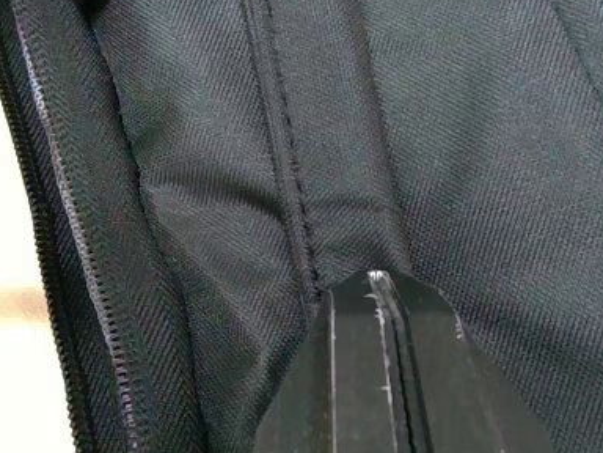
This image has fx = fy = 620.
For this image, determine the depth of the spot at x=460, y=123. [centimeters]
9.9 centimeters.
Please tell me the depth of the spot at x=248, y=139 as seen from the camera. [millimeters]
100 millimeters.
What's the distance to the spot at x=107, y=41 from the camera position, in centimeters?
11.0 centimeters.
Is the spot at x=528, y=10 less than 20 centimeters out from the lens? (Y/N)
Y.
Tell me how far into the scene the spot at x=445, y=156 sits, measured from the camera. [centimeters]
9.8 centimeters.
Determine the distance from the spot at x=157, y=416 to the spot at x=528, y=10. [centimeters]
8.8 centimeters.
